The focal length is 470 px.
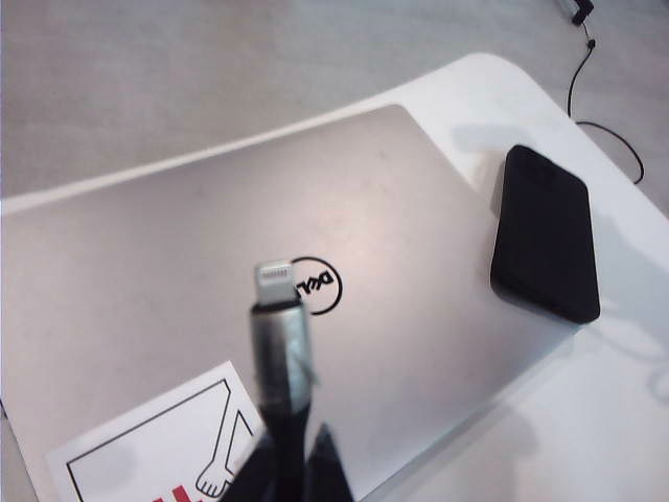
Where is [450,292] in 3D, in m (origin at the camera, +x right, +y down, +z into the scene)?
(0.071, 0.027, 0.317)

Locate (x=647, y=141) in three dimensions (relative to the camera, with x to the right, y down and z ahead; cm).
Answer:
(108.8, -39.6, 170.5)

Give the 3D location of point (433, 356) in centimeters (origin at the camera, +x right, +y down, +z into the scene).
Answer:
(5.5, 6.3, 29.0)

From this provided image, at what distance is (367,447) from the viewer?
25.2 cm

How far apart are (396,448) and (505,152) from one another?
29.3cm

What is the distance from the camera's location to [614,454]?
31.0cm

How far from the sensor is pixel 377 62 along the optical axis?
1565 millimetres

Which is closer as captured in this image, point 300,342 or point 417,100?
point 300,342

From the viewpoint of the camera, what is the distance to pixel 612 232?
0.42m

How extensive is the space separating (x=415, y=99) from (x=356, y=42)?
1.28 meters

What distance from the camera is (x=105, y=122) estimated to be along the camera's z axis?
1.16 m

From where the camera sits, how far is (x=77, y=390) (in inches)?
8.99

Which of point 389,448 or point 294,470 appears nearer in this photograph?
point 294,470

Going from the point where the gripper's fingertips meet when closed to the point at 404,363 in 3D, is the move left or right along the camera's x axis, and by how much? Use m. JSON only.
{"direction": "right", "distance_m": 0.045}

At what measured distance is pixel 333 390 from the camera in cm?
26.2

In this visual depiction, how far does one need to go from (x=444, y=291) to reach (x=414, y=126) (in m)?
0.15

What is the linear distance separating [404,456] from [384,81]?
1.44 metres

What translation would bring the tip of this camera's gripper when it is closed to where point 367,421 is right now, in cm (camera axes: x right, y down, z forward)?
(2.2, 5.4, 16.4)

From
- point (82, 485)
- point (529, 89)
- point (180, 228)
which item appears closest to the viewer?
point (82, 485)

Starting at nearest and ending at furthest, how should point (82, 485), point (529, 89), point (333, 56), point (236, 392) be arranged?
point (82, 485) → point (236, 392) → point (529, 89) → point (333, 56)

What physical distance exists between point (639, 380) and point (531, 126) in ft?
0.82

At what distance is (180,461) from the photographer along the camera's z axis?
8.86 inches

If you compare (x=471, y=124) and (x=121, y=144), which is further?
(x=121, y=144)

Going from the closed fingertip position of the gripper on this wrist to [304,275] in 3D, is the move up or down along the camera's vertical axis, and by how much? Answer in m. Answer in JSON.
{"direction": "up", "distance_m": 0.024}

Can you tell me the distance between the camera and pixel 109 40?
130.0cm

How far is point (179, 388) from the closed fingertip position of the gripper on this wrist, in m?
0.17

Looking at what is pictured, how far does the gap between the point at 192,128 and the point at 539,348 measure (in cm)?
111.6
